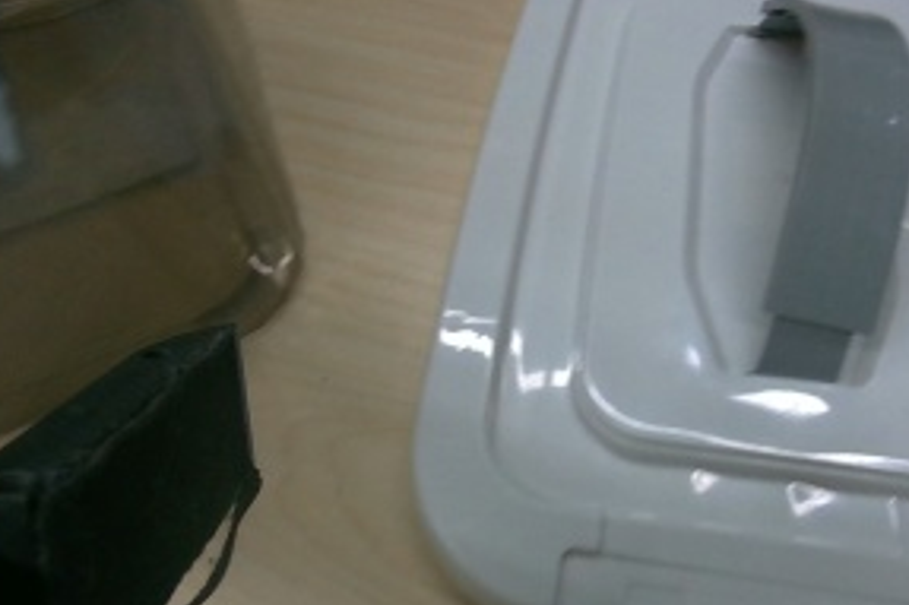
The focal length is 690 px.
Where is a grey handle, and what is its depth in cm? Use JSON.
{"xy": [840, 182], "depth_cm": 15.0}
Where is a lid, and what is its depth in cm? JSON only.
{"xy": [802, 286], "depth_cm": 15.4}
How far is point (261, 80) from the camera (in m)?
0.243
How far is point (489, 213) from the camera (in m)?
0.200
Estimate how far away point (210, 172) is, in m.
0.221
